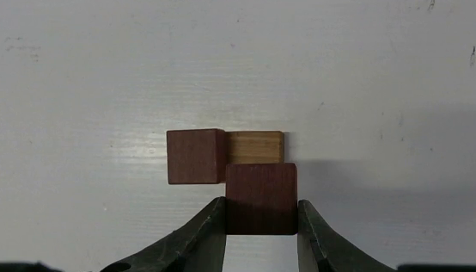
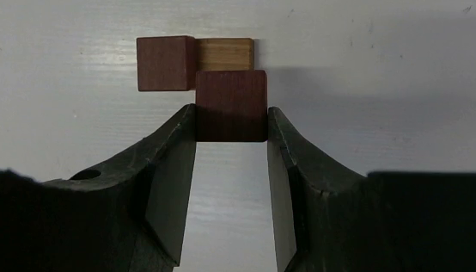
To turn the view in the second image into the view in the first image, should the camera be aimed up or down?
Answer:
Up
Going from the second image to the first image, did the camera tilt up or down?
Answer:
Up
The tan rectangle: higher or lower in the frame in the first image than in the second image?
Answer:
Lower
